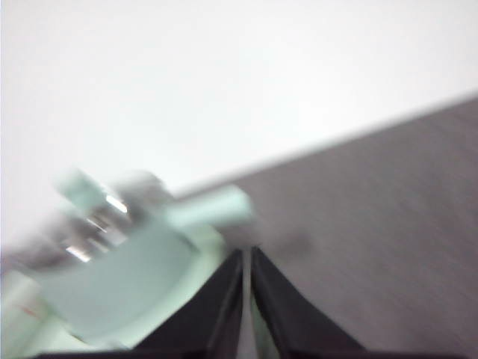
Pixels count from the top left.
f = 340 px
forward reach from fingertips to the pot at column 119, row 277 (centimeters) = 15
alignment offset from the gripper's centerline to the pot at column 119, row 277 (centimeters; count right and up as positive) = (-11, -12)
